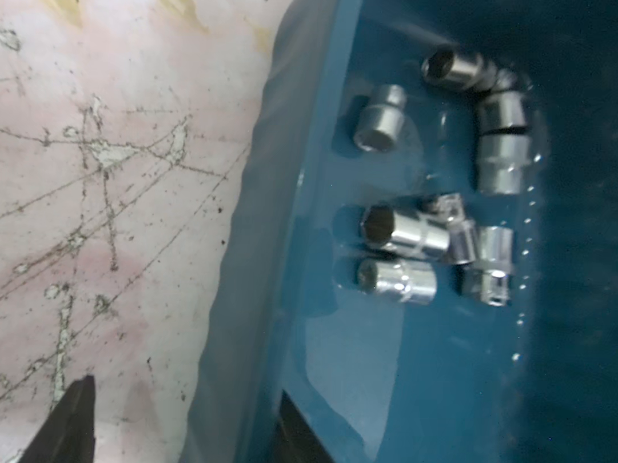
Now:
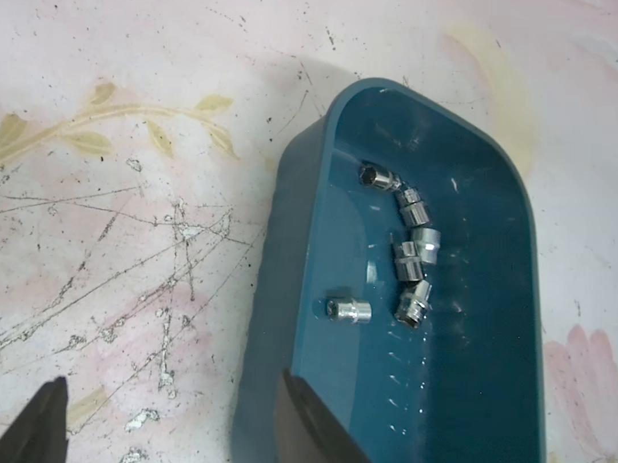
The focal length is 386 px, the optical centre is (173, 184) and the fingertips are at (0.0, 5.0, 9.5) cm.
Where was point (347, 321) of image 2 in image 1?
[392, 297]
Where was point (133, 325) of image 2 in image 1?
[3, 314]
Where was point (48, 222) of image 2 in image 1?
out of view
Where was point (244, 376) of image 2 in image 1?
[198, 392]
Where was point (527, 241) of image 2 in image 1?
out of view
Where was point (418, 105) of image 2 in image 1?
out of view
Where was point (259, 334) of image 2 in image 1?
[217, 328]
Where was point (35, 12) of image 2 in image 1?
out of view
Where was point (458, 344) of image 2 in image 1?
[582, 337]
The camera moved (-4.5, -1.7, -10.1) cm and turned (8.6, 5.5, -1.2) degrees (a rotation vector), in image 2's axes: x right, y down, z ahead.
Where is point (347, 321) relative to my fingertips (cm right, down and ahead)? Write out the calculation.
Match in image 1: (392, 297)
Lens distortion: small, but non-square pixels can throw off triangulation
Estimated depth ≈ 24.8 cm
Right of the camera ≈ 11.2 cm
Down from the camera ≈ 8.2 cm
From the fingertips = (right, down, depth) - fingertips = (11.2, 8.2, 24.8) - (0.0, 5.0, 9.5) = (11.2, 3.2, 15.3) cm
Would closing now pinch that exact spot? no
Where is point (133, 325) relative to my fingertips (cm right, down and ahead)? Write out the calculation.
Match in image 1: (3, 314)
Lens distortion: small
With the camera's turn undone = (3, 314) rotated by (-8.6, -5.5, 1.2) degrees = (-61, 387)
Disparity in x = -61 - 133 = -194 px
Pixels from centre = -61 - 173 = -234 px
Depth = (focal length × move right - pixels from centre × move ahead) / disparity = (386 × (-4.5) - (-234) × (-10.1)) / (-194) = (-1737 - 2363.4) / (-194) = -4100.4 / (-194) = 21.1 cm
Right of the camera ≈ -2.2 cm
Down from the camera ≈ 7.2 cm
From the fingertips = (right, down, depth) - fingertips = (-2.2, 7.2, 21.1) - (0.0, 5.0, 9.5) = (-2.2, 2.2, 11.6) cm
Would closing now pinch that exact spot? no
